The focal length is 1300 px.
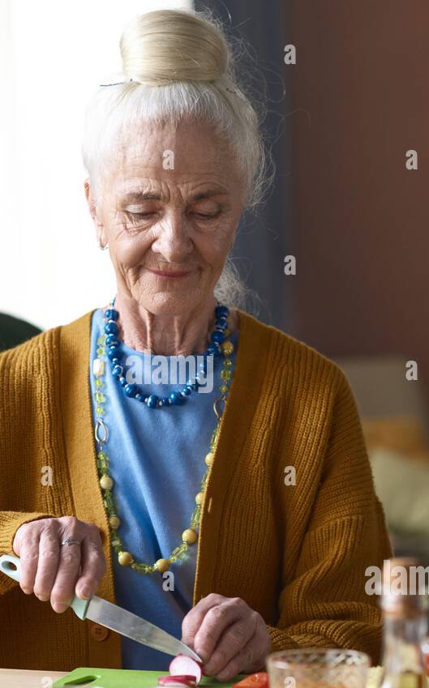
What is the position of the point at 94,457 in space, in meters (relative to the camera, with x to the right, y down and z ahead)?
(-0.17, 0.16, 1.84)

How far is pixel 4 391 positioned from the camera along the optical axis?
6.19 feet

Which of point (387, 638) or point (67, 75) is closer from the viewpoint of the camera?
point (387, 638)

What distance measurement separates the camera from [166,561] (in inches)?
69.8

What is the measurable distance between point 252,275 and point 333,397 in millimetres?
3233

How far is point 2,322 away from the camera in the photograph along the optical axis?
2.90 m

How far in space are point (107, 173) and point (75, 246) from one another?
245 cm

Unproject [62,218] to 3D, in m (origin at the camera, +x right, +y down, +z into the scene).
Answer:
(-0.50, -0.41, 4.26)

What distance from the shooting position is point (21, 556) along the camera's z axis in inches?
60.1

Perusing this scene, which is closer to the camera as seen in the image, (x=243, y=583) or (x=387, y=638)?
(x=387, y=638)

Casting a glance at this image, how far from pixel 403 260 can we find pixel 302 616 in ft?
12.8

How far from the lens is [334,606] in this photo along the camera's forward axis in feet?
5.61

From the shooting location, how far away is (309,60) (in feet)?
18.2

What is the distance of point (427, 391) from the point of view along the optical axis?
5461 millimetres

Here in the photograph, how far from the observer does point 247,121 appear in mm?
1895

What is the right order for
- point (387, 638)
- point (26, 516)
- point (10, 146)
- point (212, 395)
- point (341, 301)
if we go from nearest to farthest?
point (387, 638)
point (26, 516)
point (212, 395)
point (10, 146)
point (341, 301)

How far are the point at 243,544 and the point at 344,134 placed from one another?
3928mm

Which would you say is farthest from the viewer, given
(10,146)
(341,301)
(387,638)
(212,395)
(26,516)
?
(341,301)

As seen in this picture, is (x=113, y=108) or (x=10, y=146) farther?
(x=10, y=146)

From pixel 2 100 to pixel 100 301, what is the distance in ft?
2.35

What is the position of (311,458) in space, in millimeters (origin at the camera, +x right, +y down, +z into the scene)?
(138, 162, 1847)

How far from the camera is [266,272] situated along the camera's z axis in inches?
206

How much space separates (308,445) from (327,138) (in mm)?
3854
